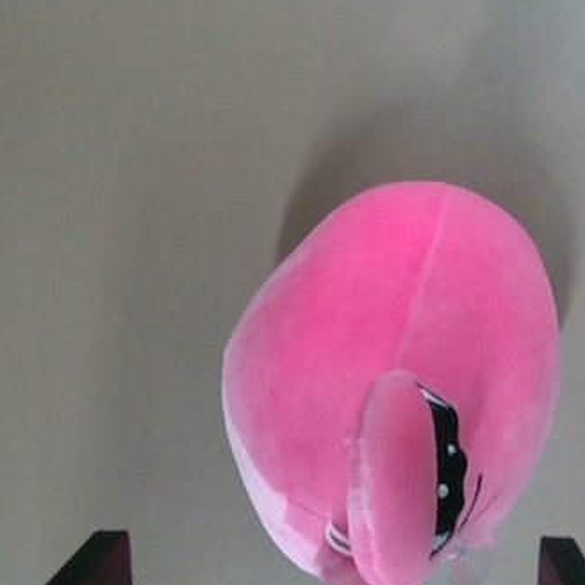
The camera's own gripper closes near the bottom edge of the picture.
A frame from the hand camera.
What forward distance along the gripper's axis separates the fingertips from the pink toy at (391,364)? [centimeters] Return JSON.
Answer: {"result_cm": 7.6}
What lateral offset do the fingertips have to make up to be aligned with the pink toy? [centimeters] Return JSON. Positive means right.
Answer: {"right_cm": 1.4}
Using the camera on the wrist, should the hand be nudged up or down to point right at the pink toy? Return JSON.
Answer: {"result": "up"}
